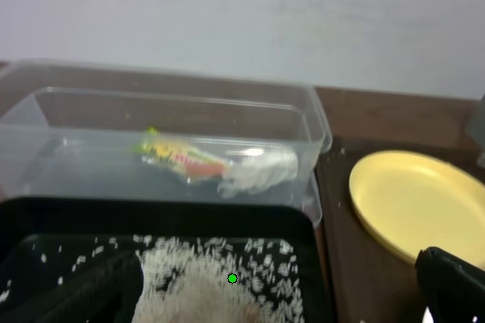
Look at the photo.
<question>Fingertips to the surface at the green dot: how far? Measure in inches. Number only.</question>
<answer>6.8</answer>
